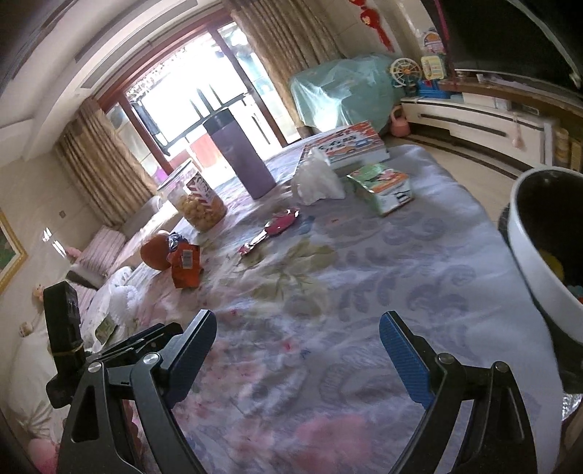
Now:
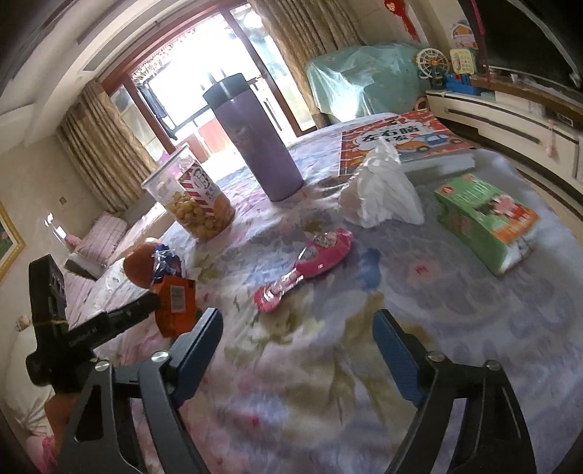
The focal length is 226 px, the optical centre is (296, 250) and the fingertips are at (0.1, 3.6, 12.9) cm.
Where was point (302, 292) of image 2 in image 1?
[267, 242]
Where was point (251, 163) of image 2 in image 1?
[238, 173]
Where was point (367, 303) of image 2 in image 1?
[300, 240]
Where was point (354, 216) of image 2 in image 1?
[300, 198]
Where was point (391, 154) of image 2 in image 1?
[319, 156]
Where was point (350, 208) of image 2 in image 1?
[295, 193]
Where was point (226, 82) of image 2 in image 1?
[218, 116]
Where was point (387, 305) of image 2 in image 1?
[311, 239]
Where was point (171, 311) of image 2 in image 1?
[182, 268]
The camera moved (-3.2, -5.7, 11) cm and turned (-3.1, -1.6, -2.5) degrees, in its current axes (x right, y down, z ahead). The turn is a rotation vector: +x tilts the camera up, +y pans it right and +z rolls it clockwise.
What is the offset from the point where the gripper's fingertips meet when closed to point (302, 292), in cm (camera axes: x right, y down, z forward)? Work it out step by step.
In image 1: (267, 242)
Lens distortion: small
Corrected for the turn = (267, 242) rotated by (3.1, 1.6, 2.5) degrees = (274, 229)
Disparity in y = 229 - 292 = -63 px
Pixels from centre = 229 - 250 = -21 px
Depth = (focal length * move down - pixels from centre * move ahead) / disparity = (226 * (-5.7) - (-21) * 11) / (-63) = (-1288.2 - (-231)) / (-63) = -1057.2 / (-63) = 16.8 cm
Right of the camera = (x - centre x) * depth / focal length = (302 - 296) * 16.8 / 226 = 0.4 cm
Down from the camera = (y - centre y) * depth / focal length = (292 - 250) * 16.8 / 226 = 3.1 cm
Offset = (right, down, depth) - fingertips = (0.4, 3.1, 16.8) - (0.1, 3.6, 12.9) = (0.3, -0.5, 3.9) cm
If I closed now, would that point be between the fingertips? no
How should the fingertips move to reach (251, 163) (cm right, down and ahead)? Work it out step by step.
In image 1: (238, 173)
Lens distortion: small
Corrected for the turn = (238, 173) rotated by (3.1, 1.6, 2.5) degrees = (247, 157)
Disparity in y = 157 - 163 = -6 px, too small to triangulate
Depth by eye ~ 26.8 cm
Right of the camera ~ -5.6 cm
Down from the camera ~ -11.0 cm
Offset = (right, down, depth) - fingertips = (-5.6, -11.0, 26.8) - (0.1, 3.6, 12.9) = (-5.7, -14.6, 13.9) cm
If I closed now, would that point be between the fingertips? no
